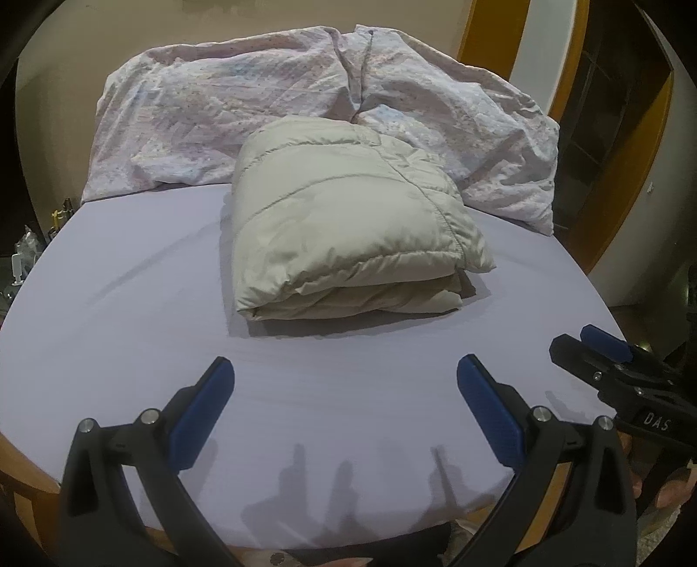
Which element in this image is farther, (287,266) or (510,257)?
(510,257)

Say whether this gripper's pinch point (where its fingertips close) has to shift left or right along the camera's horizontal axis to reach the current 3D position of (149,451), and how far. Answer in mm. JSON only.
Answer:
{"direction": "left", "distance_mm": 55}

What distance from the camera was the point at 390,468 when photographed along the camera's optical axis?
0.17 meters

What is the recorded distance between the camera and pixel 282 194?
0.24 metres

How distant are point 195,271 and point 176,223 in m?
0.12

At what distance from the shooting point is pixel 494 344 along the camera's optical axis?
0.28 meters

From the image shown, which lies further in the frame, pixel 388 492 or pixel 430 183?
pixel 430 183

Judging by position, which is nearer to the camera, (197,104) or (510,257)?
(197,104)

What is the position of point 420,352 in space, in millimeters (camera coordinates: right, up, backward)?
(74, -68, -258)

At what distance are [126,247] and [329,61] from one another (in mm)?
468

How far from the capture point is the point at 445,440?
0.19 meters

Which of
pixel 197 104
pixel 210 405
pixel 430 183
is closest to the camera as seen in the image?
pixel 210 405

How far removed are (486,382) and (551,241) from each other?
2.343ft

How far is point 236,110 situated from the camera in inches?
14.30

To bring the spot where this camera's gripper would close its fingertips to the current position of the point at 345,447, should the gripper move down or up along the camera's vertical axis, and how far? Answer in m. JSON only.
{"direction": "down", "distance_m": 0.091}

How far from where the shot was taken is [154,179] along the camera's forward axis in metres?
0.36

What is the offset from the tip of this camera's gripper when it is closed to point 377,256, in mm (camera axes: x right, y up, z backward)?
(24, 58, -81)

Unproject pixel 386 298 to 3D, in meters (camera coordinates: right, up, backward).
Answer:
(0.038, -0.013, -0.260)

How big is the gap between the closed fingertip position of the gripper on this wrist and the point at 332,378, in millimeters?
104

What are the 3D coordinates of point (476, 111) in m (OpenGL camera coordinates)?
(0.265, 0.356, -0.416)

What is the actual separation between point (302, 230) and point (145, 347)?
0.19 meters

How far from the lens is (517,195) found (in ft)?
1.70

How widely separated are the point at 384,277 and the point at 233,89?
423 mm

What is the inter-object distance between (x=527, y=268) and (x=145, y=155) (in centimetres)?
74.3

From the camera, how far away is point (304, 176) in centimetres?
24.5

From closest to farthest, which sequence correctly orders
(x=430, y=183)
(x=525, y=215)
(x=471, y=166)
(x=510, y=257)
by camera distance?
1. (x=430, y=183)
2. (x=510, y=257)
3. (x=471, y=166)
4. (x=525, y=215)

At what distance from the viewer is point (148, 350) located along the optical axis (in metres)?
0.20
